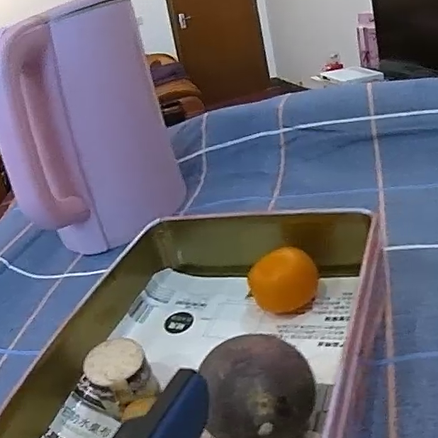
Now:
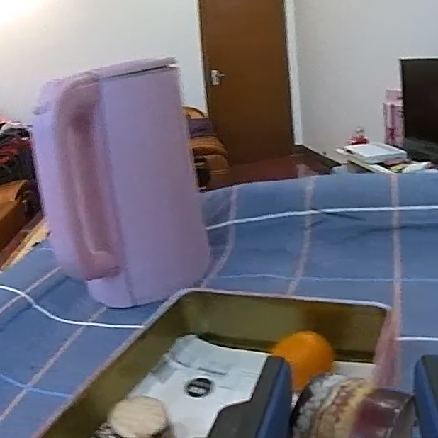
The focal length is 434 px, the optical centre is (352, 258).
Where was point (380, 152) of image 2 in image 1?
[356, 76]
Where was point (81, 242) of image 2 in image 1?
[44, 190]
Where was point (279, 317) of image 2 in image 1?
[257, 237]
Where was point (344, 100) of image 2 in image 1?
[316, 28]
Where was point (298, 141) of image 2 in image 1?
[272, 74]
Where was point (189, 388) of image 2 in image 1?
[168, 324]
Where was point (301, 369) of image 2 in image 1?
[284, 289]
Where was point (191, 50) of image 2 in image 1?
out of view
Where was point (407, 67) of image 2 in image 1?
out of view
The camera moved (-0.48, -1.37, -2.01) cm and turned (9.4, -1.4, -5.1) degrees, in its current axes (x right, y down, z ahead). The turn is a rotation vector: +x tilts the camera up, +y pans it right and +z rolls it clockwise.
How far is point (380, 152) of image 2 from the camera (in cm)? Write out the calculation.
Match in image 1: (356, 76)
Lens distortion: too large to triangulate
Depth ≈ 218.0 cm
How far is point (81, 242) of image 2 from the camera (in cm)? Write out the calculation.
Match in image 1: (44, 190)
Lens distortion: too large to triangulate
Depth ≈ 27.7 cm
